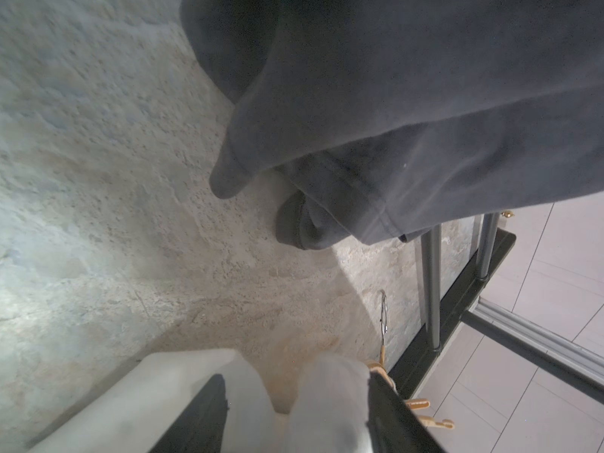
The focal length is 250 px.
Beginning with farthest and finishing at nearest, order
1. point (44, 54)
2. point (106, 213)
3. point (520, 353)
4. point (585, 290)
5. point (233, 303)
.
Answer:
point (585, 290) → point (520, 353) → point (233, 303) → point (106, 213) → point (44, 54)

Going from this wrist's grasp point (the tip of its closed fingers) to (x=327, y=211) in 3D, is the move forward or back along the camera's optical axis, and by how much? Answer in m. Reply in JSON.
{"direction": "forward", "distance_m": 0.036}

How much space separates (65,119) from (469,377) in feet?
2.86

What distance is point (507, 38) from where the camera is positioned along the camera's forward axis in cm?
7.2

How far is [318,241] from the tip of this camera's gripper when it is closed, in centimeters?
6.5

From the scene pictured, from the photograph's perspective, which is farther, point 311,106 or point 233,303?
point 233,303

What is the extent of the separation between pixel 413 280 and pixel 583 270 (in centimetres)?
39.0

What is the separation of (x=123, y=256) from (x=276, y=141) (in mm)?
81

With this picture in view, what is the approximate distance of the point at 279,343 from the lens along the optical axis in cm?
19.8

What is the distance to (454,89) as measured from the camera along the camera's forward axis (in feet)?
0.28

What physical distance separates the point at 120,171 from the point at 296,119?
71 millimetres

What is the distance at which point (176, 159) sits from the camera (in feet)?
0.36

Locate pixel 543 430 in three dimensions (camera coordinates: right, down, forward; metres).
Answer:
(0.538, 0.425, 0.551)

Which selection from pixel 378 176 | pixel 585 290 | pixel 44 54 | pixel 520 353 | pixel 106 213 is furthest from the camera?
pixel 585 290

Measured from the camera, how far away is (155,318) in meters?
0.13

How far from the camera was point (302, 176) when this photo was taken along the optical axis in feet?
0.42

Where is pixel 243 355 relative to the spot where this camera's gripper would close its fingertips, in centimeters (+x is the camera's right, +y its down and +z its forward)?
(-4.0, 3.2, 8.3)

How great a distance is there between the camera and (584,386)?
333 millimetres

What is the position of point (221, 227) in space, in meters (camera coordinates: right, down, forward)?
(-0.043, 0.001, 0.133)

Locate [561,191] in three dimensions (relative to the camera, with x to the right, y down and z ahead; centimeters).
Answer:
(13.9, -1.8, 13.9)

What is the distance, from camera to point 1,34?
7.1 centimetres

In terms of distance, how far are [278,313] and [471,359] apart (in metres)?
0.74

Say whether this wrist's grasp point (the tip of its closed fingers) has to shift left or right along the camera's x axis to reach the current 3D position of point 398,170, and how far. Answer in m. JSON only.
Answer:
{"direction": "right", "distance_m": 0.046}

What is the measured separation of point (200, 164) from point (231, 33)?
0.05 meters

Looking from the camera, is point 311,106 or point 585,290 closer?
point 311,106

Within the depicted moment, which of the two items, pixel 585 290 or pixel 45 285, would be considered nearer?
pixel 45 285

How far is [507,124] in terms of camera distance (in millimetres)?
111
